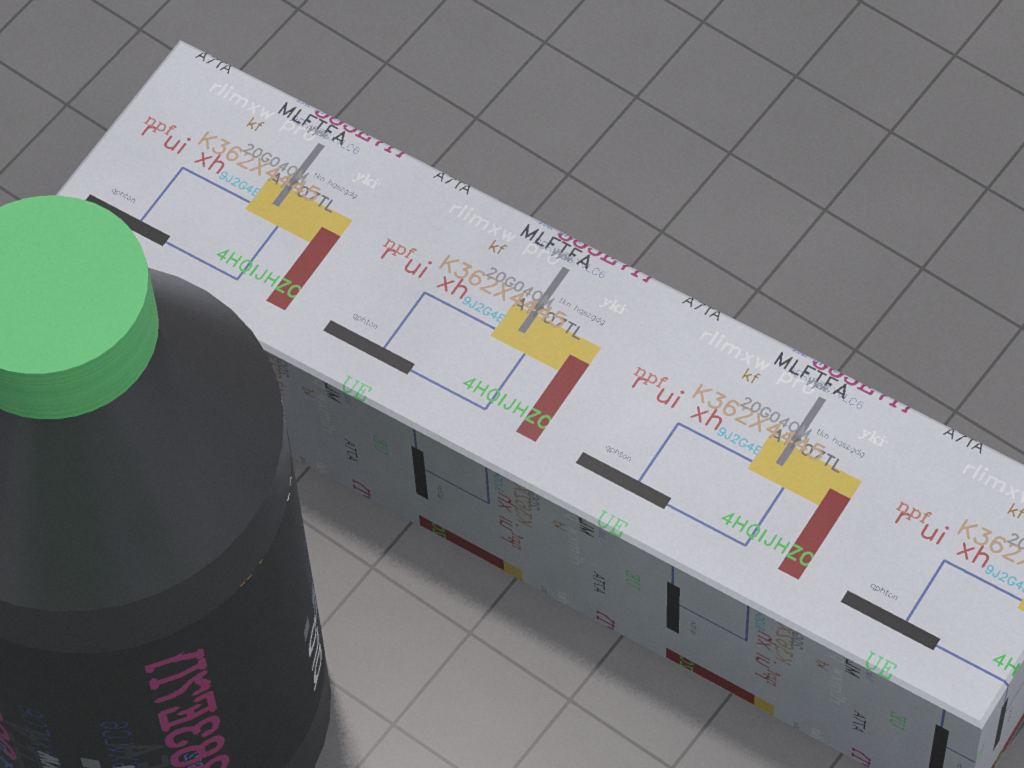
Tell me how far into the scene point <148, 118> sits, measured from the camera. Answer: around 65.6 cm
Tell me how far into the scene point <835, 180> sits, measured from the camera. Answer: around 69.1 cm
Tell me how far into the scene point <805, 545> sits, measured from the camera. Answer: around 60.8 cm
Tell me how far into the scene point <284, 493> sits, measured from the camera. Answer: around 56.0 cm
Tell me how far into the scene point <86, 421> sits, measured from the camera. Answer: around 52.5 cm
Tell me how far into the scene point <283, 594> sits, measured from the camera. Answer: around 57.5 cm
depth of point <202, 57> Answer: around 66.3 cm
